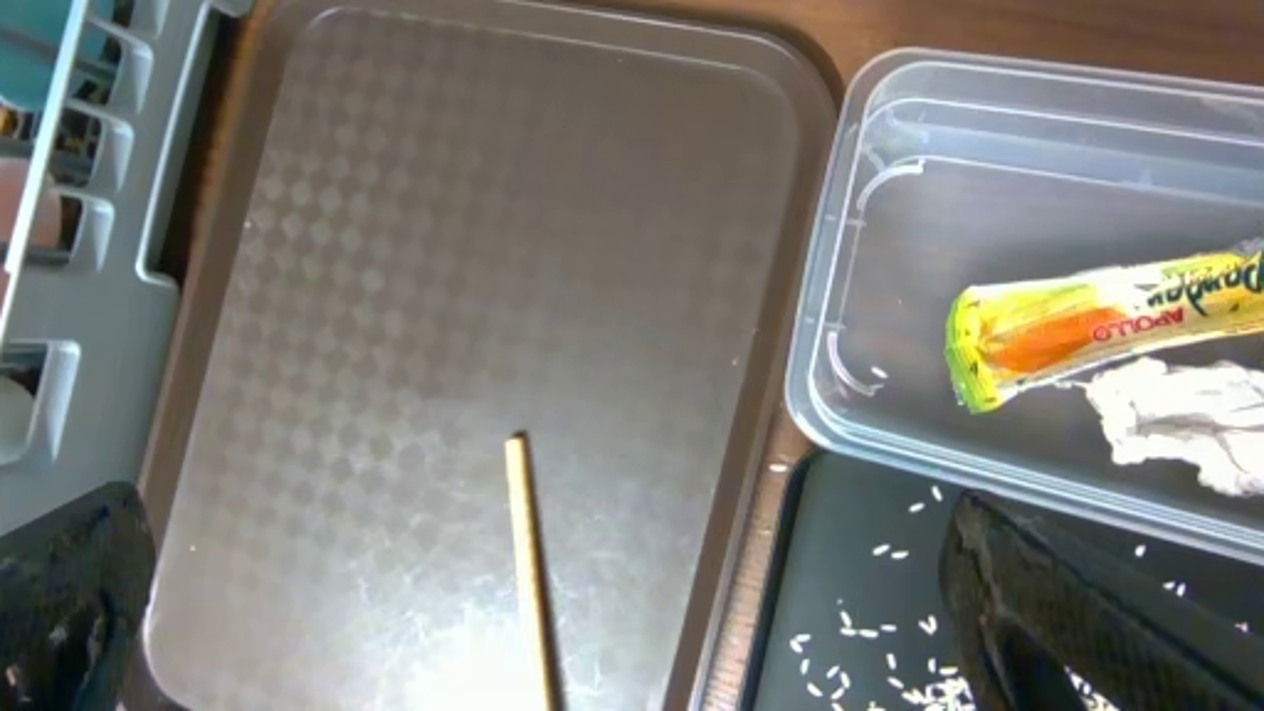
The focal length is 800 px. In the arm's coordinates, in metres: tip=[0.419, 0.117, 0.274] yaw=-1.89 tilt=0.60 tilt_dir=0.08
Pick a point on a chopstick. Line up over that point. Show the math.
Chopstick: pixel (532, 561)
Spot straight below the gripper: (701, 413)
Offset right in the picture ≈ -0.079 m
Offset up in the picture ≈ -0.070 m
Picture right, in the arm's axes = (cos(yaw), sin(yaw)) = (cos(-1.89), sin(-1.89)) = (-0.314, -0.949)
Picture up, in the arm's axes = (-sin(yaw), cos(yaw)) = (0.949, -0.314)
Move = offset right × picture right + offset up × picture up = -0.079 × (-0.314, -0.949) + (-0.070) × (0.949, -0.314) = (-0.042, 0.097) m
New position = tip + move = (0.419, 0.117) + (-0.042, 0.097) = (0.377, 0.214) m
Length of the move = √((-0.042)² + 0.097²) = 0.106 m
Already lined up (within 0.02 m)? 0.106 ≥ 0.02, so no
